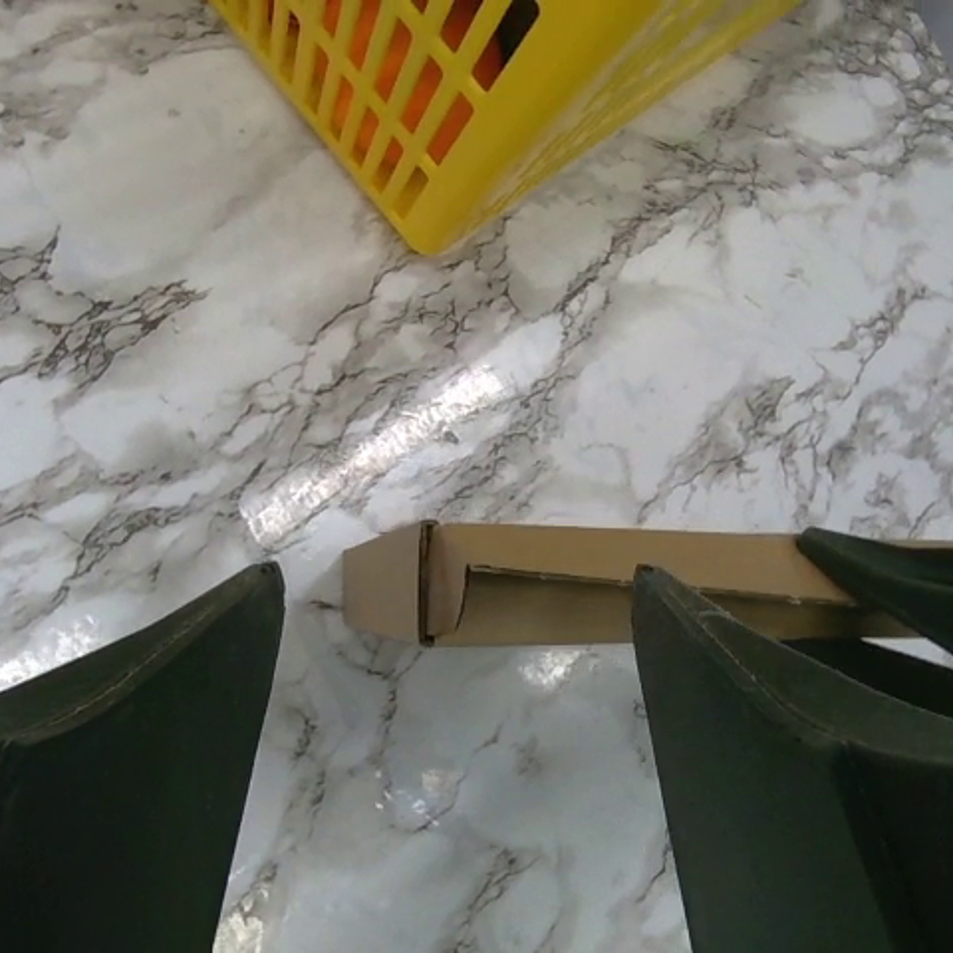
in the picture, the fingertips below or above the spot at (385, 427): below
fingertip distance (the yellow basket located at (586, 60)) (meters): 0.149
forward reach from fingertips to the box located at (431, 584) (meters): 0.028
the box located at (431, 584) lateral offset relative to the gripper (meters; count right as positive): -0.008
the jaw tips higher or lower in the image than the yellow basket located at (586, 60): lower
